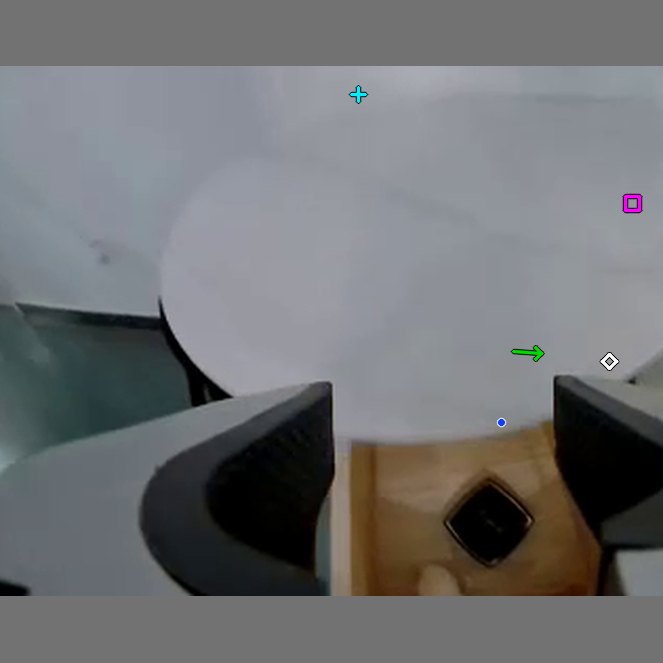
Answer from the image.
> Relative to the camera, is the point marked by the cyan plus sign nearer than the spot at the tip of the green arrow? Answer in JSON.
{"answer": false}
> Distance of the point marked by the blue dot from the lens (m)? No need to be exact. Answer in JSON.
{"answer_m": 0.14}
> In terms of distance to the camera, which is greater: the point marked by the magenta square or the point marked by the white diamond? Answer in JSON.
{"answer": "point marked by the magenta square"}
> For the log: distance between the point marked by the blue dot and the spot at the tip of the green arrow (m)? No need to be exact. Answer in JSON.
{"answer_m": 0.05}
